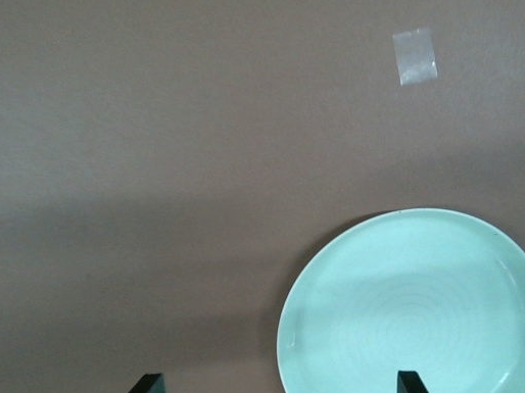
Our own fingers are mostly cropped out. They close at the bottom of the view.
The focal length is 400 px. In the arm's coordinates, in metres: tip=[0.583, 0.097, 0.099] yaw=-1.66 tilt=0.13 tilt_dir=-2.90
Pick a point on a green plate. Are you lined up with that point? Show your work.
Green plate: at (428, 292)
Spot straight below the gripper: (285, 296)
Offset right in the picture ≈ 0.099 m
Offset up in the picture ≈ -0.004 m
Picture right, in the arm's axes = (cos(yaw), sin(yaw)) = (cos(-1.66), sin(-1.66)) = (-0.089, -0.996)
Picture up, in the arm's axes = (-sin(yaw), cos(yaw)) = (0.996, -0.089)
Move = offset right × picture right + offset up × picture up = 0.099 × (-0.089, -0.996) + (-0.004) × (0.996, -0.089) = (-0.013, -0.098) m
Goal = tip + move = (0.583, 0.097) + (-0.013, -0.098) = (0.570, -0.001) m
Distance to move = √((-0.013)² + (-0.098)²) = 0.099 m
Lined up (within 0.02 m)? 0.099 ≥ 0.02, so no
